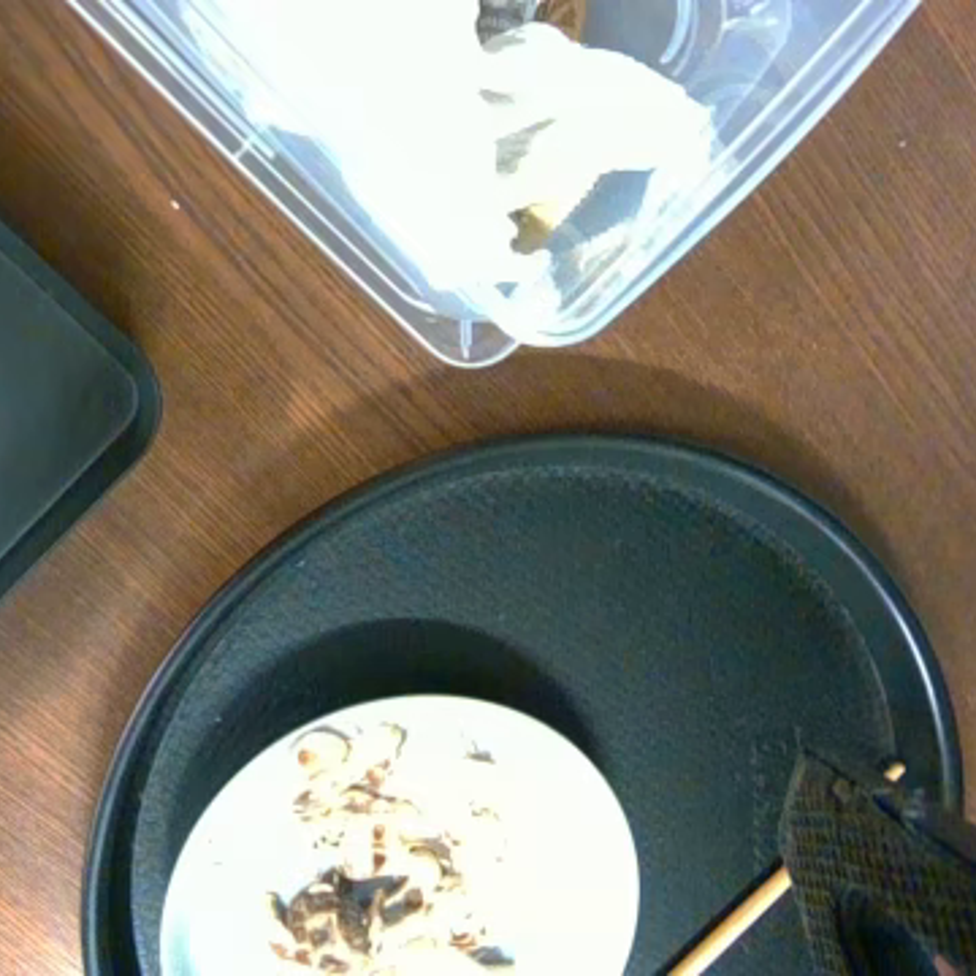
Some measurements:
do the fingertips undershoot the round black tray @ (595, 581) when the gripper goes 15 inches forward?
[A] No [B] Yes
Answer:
[A]
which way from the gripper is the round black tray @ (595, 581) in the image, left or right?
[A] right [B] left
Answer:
[A]
